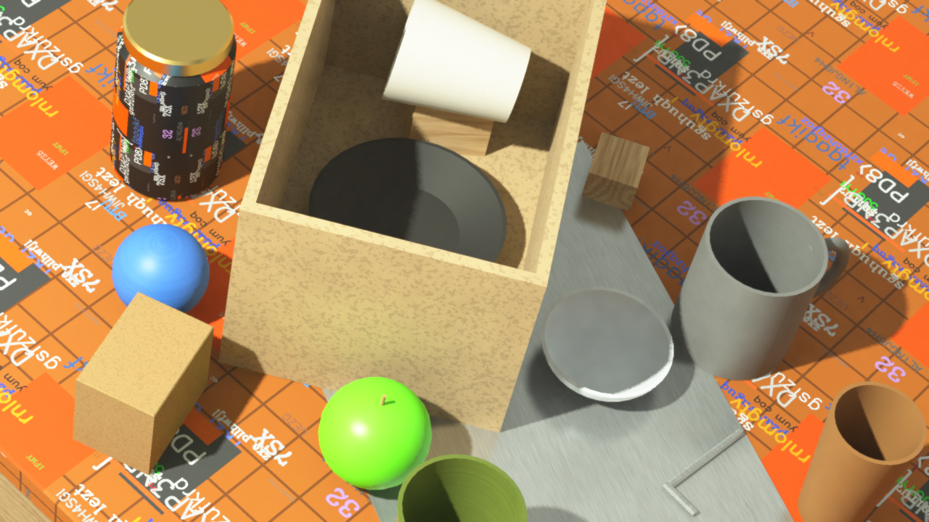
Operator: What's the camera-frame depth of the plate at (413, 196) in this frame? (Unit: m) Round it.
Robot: 1.7 meters.
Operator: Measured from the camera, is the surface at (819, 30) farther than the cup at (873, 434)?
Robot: Yes.
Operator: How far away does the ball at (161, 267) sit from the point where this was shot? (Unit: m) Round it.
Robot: 1.5 meters.
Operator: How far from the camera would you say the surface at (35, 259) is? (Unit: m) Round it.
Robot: 1.6 meters.
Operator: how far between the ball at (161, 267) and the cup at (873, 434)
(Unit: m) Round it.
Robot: 0.5 meters.
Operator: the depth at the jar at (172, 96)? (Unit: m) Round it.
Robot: 1.5 meters.
